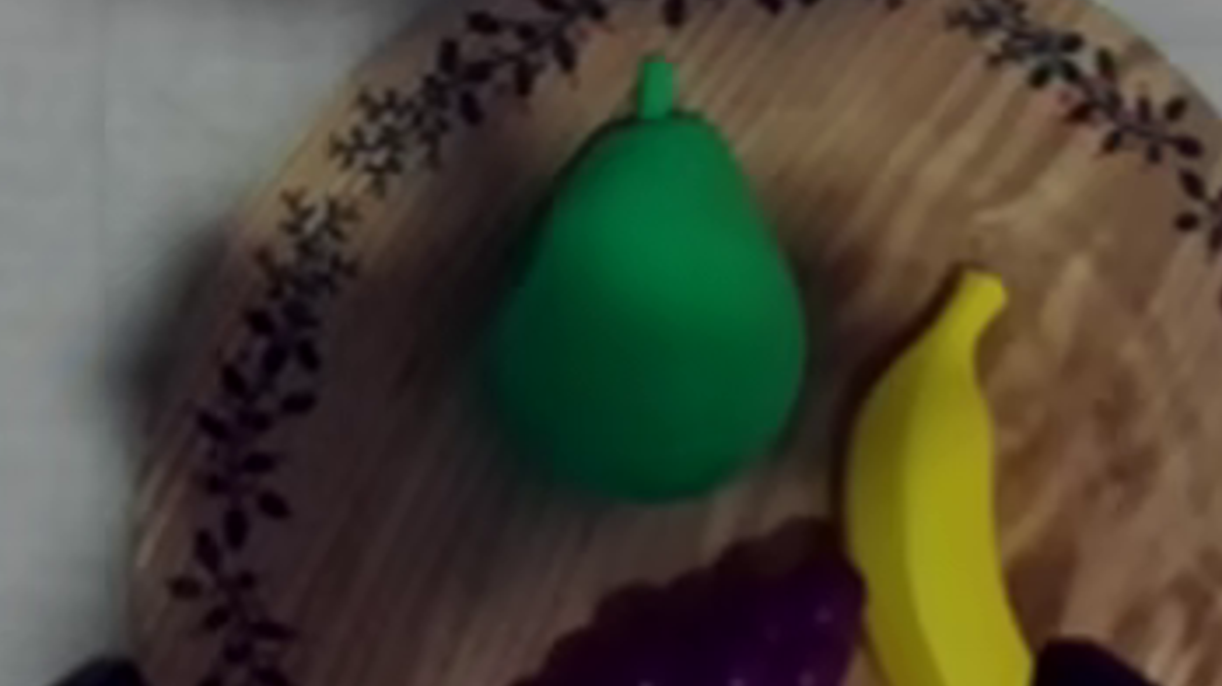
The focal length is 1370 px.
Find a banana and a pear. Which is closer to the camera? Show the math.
Banana: at (940, 551), depth ≈ 28.3 cm
Pear: at (646, 323), depth ≈ 24.6 cm
Compare the depths: 24.6 < 28.3
Closer to the camera: pear
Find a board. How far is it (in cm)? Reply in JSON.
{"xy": [1118, 253], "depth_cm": 31.6}
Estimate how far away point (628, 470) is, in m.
0.25
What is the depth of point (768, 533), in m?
0.30
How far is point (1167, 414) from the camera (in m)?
0.32
